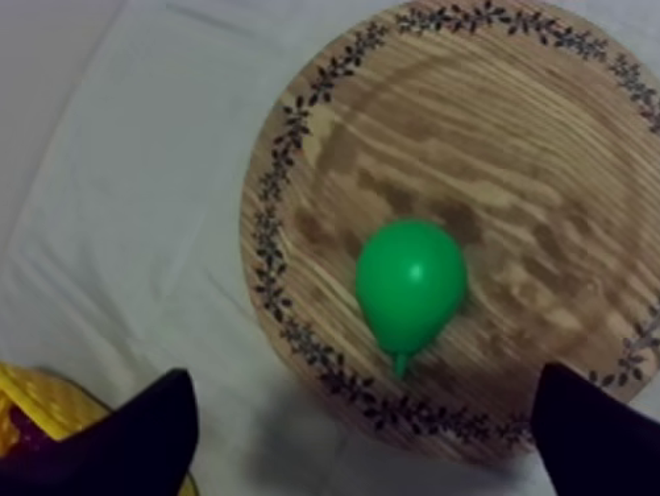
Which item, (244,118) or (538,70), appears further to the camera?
(244,118)

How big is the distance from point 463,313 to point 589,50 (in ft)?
0.703

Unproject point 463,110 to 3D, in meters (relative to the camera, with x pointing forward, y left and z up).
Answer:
(0.355, -0.097, 0.101)

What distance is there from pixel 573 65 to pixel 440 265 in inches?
7.04

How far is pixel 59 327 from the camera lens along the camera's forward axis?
47.5cm

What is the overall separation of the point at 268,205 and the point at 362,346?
5.25 inches

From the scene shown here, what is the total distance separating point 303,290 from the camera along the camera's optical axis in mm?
384

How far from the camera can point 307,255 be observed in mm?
388

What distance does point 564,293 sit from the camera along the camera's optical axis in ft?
1.045

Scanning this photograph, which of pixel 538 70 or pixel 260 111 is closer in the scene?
pixel 538 70

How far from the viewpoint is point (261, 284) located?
1.297 ft

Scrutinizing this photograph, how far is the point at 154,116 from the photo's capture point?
0.477 metres

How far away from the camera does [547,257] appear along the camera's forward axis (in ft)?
1.068

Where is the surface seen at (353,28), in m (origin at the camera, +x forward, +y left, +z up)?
(0.394, -0.018, 0.181)

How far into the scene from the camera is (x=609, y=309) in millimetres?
303

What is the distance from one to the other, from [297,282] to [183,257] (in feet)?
0.385

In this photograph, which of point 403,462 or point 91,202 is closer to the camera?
point 403,462

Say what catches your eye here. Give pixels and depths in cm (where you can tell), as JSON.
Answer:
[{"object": "pear", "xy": [410, 280]}, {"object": "board", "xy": [547, 172], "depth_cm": 32.8}]
